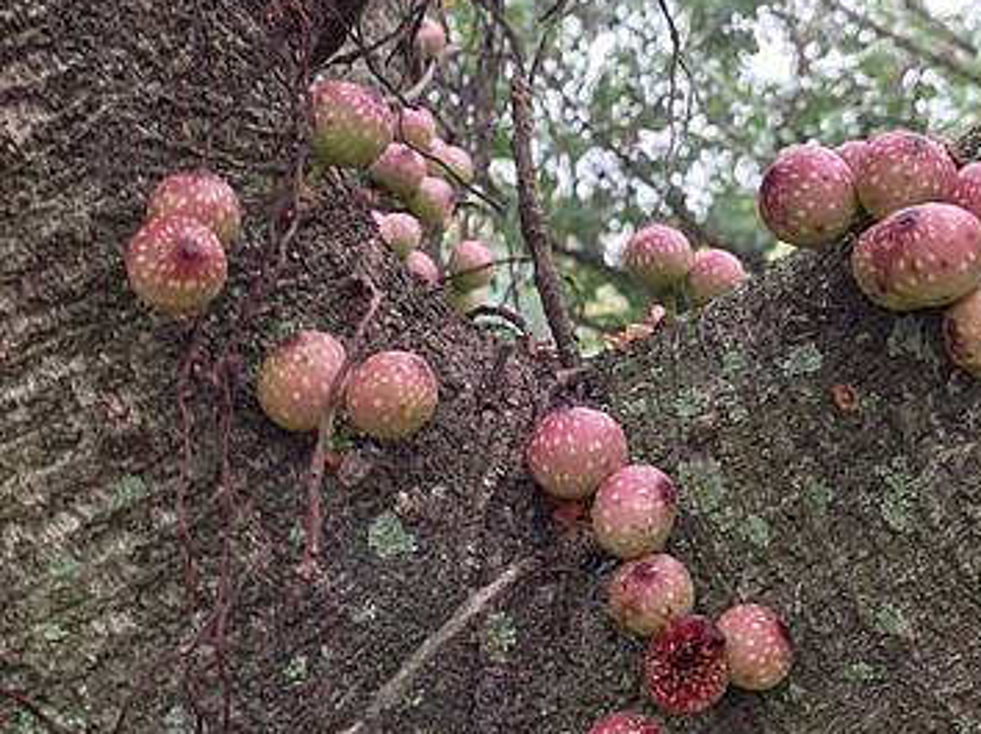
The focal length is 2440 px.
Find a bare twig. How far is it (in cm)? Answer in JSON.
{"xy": [538, 225], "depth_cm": 81.1}
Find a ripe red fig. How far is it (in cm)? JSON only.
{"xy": [921, 258], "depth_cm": 67.5}
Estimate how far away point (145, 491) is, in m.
0.691
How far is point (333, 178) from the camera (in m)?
0.754
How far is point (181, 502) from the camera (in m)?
0.679
